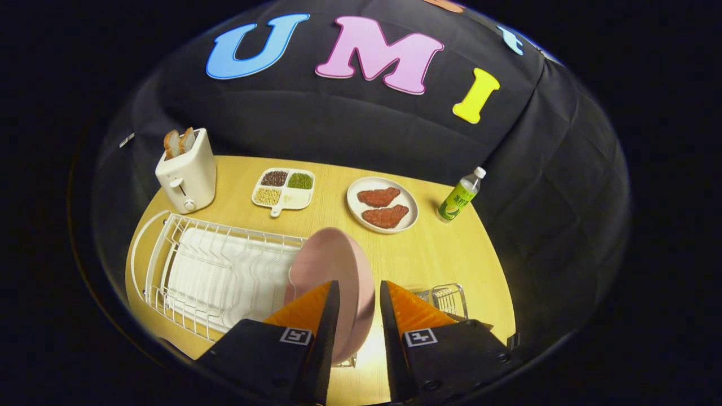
Check whether the distance from the camera to the surface at (229,286) exceeds 4 inches. (Y/N)
Y

Please report the distance between the lens and the wooden tabletop at (440,259).
about 16.7 inches

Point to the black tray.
I can't see the black tray here.

